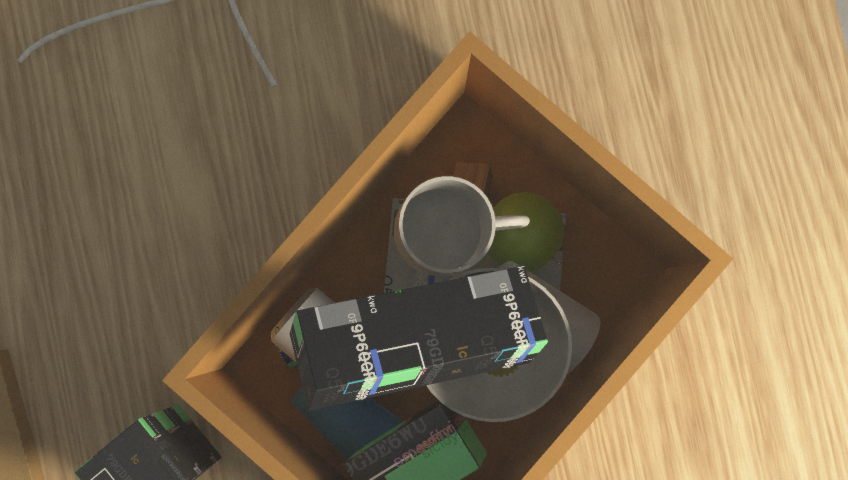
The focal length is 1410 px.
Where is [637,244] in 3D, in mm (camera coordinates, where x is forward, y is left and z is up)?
(1426, -216, -5)

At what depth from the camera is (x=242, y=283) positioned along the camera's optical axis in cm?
142.8

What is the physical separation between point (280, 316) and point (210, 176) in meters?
0.159

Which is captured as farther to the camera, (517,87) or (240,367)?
(240,367)

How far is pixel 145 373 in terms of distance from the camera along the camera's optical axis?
1423 mm

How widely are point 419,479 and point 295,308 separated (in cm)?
19.7

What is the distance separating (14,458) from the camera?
137.7 cm

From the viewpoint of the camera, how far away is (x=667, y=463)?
4.652 feet

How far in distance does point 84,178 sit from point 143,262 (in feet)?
0.344

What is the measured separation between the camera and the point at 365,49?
144.0 centimetres

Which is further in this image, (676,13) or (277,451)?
(676,13)

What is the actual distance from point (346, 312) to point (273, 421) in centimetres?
25.1

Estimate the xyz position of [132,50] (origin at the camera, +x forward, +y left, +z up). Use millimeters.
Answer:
(1440, 298, 194)

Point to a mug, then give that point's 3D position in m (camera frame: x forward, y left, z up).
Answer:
[448, 226], at (1.342, -0.023, 0.013)

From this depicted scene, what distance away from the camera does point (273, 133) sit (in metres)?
1.435

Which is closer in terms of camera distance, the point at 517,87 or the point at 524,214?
the point at 517,87

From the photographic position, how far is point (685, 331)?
4.675 feet

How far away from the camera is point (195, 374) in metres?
1.249
